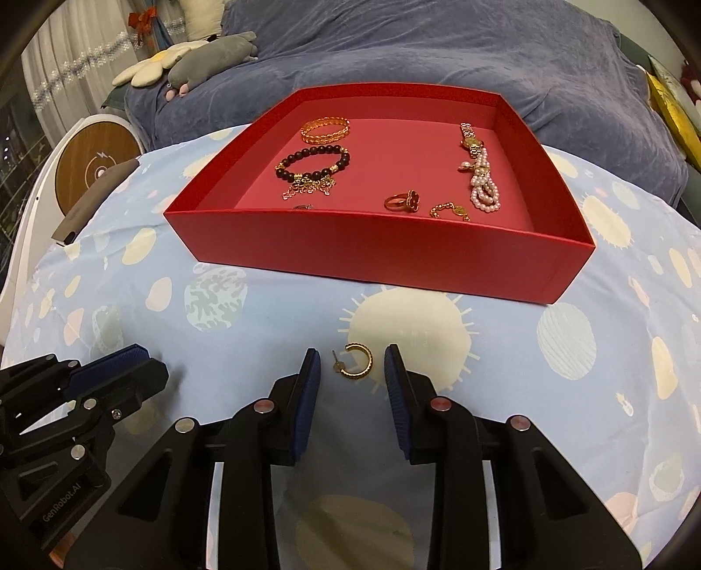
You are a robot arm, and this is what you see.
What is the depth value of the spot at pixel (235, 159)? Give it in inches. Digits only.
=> 7.7
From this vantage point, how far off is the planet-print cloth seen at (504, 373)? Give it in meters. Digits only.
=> 0.112
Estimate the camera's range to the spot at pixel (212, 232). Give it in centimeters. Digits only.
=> 14.2
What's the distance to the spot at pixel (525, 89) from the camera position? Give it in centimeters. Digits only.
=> 45.0
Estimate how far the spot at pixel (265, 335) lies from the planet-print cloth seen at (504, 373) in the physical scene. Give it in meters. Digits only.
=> 0.126
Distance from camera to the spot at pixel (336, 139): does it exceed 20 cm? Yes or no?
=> Yes.
